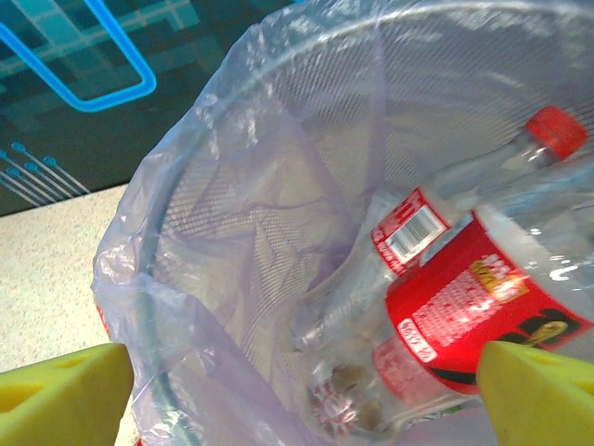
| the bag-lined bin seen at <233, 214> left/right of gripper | left |
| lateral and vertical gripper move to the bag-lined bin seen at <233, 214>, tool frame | left: 0.04 m, down: 0.02 m |
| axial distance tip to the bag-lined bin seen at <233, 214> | 0.14 m |
